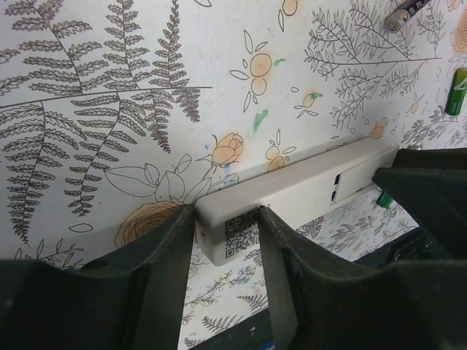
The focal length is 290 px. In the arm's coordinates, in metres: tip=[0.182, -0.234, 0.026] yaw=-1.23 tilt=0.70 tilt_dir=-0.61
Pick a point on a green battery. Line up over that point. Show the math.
Green battery: at (460, 83)
Spot straight below the gripper: (225, 212)
Offset right in the image: about 0.248 m
Offset up in the image: about 0.042 m
Image right, in the arm's axes = (cos(yaw), sin(yaw)) = (cos(-1.23), sin(-1.23)) = (0.334, -0.942)
Image up, in the arm's axes = (-sin(yaw), cos(yaw)) = (0.942, 0.334)
Move = offset right * image right + offset up * image up = 0.248 * (0.334, -0.942) + 0.042 * (0.942, 0.334) = (0.122, -0.220) m
Target = tip + move = (0.182, -0.234) + (0.122, -0.220) = (0.304, -0.454) m
Distance to move = sqrt(0.122^2 + (-0.220)^2) = 0.252 m
Lined up already (within 0.02 m)? 0.252 >= 0.02, so no
